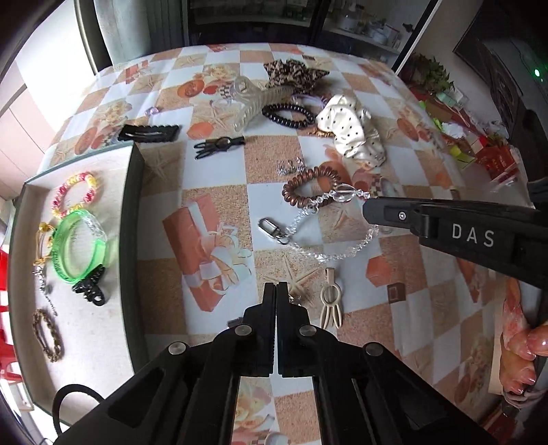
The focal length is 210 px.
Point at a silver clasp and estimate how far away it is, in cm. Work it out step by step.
Location: (265, 224)
Opposite edges: (259, 220), (289, 242)
Size in the image = √((289 - 259)² + (242 - 220)²) = 37 px
Real size ≈ 3.3 cm
Depth = focal length × real size / size in the image = 210 × 3.3 / 37 = 18.7 cm
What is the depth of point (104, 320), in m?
0.133
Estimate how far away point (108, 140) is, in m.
0.192
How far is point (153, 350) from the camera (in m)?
0.139
